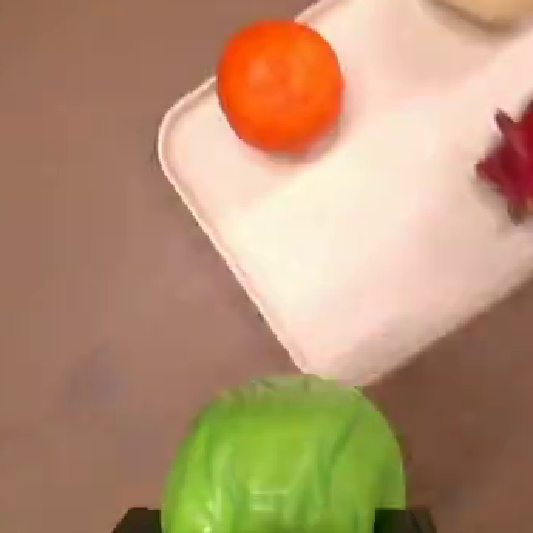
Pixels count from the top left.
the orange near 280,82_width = 0.070 m.
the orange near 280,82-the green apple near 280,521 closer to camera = The green apple.
